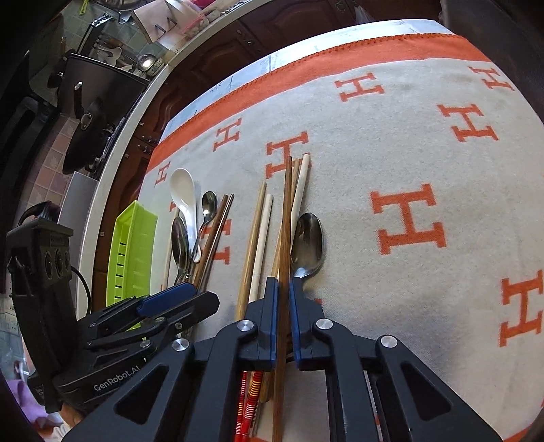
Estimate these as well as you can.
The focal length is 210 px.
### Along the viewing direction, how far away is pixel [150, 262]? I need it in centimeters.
27.2

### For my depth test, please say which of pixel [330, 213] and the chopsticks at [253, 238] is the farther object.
chopsticks at [253, 238]

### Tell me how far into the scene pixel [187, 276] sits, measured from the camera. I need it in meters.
0.205

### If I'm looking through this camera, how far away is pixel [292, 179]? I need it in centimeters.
17.0

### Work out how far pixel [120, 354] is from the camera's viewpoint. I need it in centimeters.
7.1

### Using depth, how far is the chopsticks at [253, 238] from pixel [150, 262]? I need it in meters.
0.206

